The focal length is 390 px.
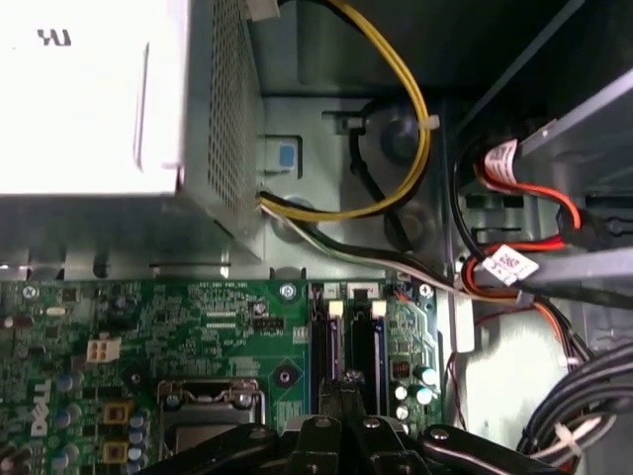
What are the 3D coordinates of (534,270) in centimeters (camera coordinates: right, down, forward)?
(7.9, 1.0, 13.9)

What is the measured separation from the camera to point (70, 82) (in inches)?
2.73

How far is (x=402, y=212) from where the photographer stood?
22.5 cm

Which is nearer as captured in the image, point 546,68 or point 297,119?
point 546,68

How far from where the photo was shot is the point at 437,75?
0.207m

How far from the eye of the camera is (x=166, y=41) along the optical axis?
0.071 metres

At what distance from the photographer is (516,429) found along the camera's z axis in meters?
0.213

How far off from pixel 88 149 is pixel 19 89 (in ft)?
0.056

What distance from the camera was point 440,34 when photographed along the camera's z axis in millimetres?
172

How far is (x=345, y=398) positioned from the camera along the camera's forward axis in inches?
5.25

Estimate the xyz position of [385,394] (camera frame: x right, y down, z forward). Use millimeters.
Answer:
(34, 73, 189)

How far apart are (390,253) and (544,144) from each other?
8.8 cm

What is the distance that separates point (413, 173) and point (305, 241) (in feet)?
0.257

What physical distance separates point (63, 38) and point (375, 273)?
0.564ft

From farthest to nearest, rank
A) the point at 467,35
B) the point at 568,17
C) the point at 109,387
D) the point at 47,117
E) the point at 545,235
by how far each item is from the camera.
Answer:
the point at 545,235, the point at 109,387, the point at 467,35, the point at 568,17, the point at 47,117

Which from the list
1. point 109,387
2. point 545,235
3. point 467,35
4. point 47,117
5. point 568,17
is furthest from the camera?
point 545,235

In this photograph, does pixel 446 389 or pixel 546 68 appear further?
pixel 446 389

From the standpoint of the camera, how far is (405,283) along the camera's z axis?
20.8cm

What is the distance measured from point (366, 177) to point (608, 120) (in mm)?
119

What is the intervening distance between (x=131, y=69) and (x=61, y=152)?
0.76 inches

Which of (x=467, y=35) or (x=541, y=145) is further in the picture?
(x=467, y=35)

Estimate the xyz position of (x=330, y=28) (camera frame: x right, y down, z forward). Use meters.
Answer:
(0.007, -0.094, 0.170)

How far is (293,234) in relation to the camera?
220 mm
